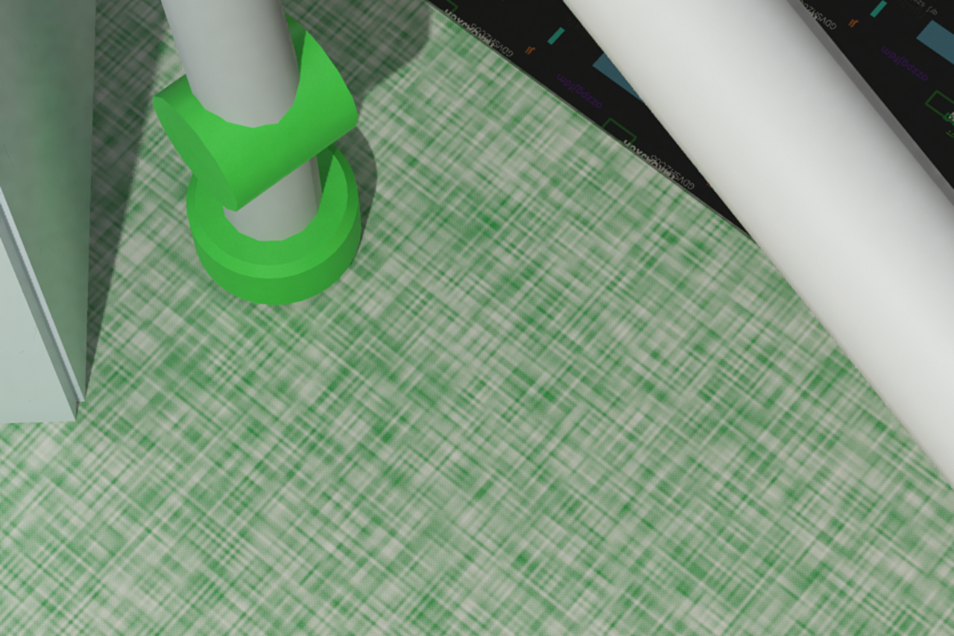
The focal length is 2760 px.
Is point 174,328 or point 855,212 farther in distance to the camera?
point 174,328

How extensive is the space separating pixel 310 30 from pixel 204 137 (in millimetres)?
181

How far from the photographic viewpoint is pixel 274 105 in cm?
100.6

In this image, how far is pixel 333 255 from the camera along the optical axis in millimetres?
1103

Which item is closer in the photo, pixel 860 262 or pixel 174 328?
pixel 860 262

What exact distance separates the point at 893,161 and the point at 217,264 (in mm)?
548

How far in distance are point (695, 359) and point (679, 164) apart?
71.8 cm

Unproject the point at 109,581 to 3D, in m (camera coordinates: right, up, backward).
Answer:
(-0.144, -0.103, -1.082)

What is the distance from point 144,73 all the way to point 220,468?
0.596ft

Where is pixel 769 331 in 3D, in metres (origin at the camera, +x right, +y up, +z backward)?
(0.119, -0.005, -1.120)

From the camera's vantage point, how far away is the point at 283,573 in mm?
1083

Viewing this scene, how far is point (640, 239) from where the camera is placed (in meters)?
1.137

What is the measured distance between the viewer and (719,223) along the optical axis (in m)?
1.139

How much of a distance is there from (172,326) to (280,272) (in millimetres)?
58

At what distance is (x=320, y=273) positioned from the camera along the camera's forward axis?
3.638 feet

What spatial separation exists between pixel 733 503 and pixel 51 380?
0.272 metres

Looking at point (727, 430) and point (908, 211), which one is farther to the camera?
point (727, 430)

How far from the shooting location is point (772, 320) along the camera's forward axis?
1.122 m

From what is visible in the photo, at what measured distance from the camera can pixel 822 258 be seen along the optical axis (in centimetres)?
59.0

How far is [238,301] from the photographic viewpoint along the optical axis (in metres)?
1.128

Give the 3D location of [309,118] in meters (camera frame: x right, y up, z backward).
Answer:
(-0.062, 0.074, -1.021)
